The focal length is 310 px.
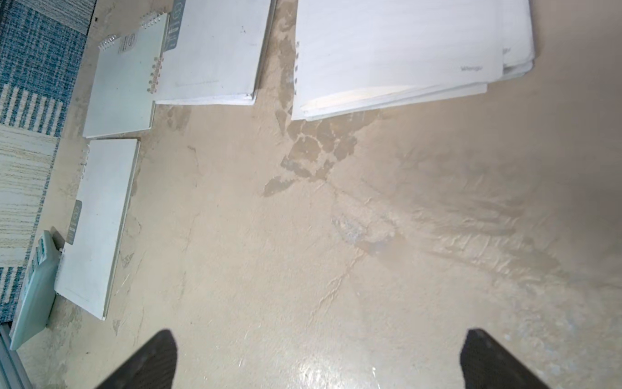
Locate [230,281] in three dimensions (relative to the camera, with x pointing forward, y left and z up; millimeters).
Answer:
(275, 70, -71)

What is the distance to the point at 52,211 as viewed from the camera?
22.35 inches

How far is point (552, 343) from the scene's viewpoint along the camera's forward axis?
14.5 cm

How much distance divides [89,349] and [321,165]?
40.1cm

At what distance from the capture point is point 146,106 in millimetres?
407

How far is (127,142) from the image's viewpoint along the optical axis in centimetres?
42.4

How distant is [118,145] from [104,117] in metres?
0.082

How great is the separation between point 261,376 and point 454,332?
0.492 feet

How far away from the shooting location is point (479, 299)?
6.48 inches

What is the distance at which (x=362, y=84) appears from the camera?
8.64 inches

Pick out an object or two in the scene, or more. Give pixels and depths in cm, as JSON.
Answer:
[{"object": "small notebook", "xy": [124, 84], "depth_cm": 45.4}]

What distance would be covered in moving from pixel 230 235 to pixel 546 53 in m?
0.258

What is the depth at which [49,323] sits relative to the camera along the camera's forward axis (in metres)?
0.500

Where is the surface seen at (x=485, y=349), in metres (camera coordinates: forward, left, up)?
(0.087, -0.049, -0.040)

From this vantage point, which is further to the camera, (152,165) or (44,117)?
(44,117)

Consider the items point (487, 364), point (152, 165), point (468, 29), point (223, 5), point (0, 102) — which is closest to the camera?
point (487, 364)

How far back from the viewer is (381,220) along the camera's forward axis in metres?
0.202

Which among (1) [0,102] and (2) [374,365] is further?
(1) [0,102]
